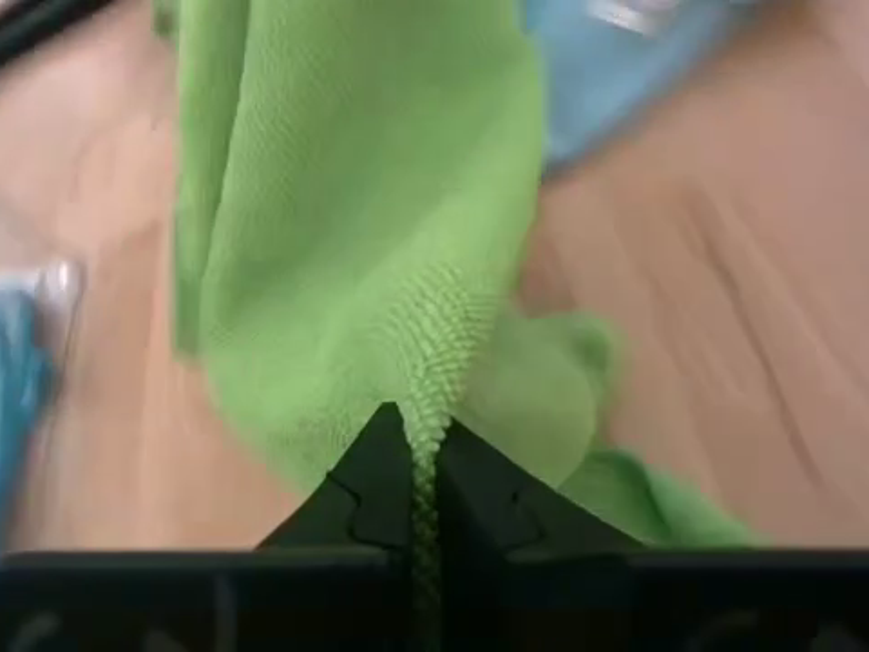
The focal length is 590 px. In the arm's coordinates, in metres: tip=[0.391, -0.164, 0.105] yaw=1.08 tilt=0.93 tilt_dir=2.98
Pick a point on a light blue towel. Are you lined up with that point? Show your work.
Light blue towel: at (612, 69)
Going straight down, the gripper lands at: (519, 534)
Gap right in the picture ≈ 0.066 m
Gap up in the picture ≈ 0.179 m
Picture right, in the arm's axes = (cos(yaw), sin(yaw)) = (cos(1.08), sin(1.08)) = (0.471, 0.882)
Picture up, in the arm's axes = (-sin(yaw), cos(yaw)) = (-0.882, 0.471)
Move = gap right × picture right + gap up × picture up = 0.066 × (0.471, 0.882) + 0.179 × (-0.882, 0.471) = (-0.127, 0.143) m
Target = tip + move = (0.391, -0.164) + (-0.127, 0.143) = (0.264, -0.021) m
Distance to move = √((-0.127)² + 0.143²) = 0.191 m
Lined up (within 0.02 m)? 0.191 ≥ 0.02, so no
